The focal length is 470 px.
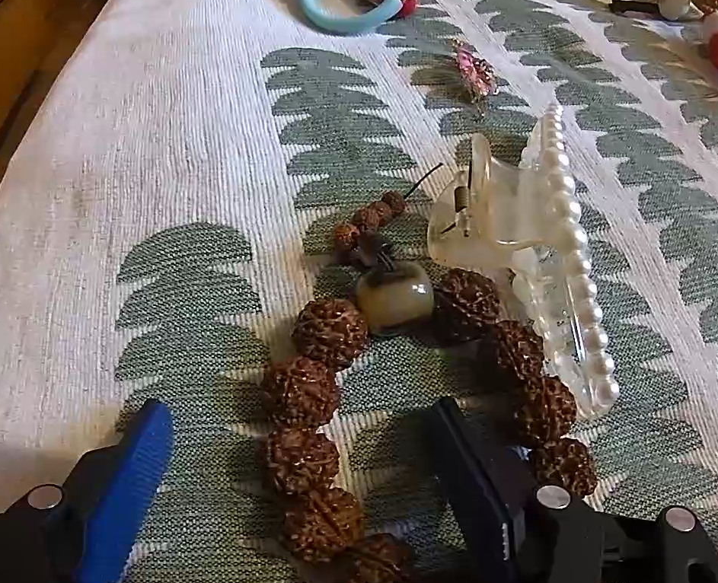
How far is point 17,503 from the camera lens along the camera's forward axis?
0.062m

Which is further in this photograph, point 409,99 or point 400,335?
point 409,99

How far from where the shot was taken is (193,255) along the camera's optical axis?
0.141m

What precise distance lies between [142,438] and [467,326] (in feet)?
0.280

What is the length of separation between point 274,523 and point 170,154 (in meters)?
0.136

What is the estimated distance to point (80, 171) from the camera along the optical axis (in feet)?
0.572

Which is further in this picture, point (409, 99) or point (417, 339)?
point (409, 99)

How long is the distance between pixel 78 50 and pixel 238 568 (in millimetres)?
327

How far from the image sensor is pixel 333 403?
11.2cm

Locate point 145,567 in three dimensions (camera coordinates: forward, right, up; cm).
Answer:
(9.3, -5.0, -6.9)

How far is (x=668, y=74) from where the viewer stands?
7.43 inches

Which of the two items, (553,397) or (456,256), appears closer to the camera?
(553,397)

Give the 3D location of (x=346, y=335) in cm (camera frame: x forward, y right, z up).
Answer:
(11.6, -0.3, -1.1)

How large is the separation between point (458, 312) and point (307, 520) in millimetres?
64

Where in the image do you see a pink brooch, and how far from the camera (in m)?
(473, 71), 0.180 m

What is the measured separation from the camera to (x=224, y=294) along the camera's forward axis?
13.6 cm

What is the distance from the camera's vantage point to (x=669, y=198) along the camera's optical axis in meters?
0.154

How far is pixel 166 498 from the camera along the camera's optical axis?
10.5 cm
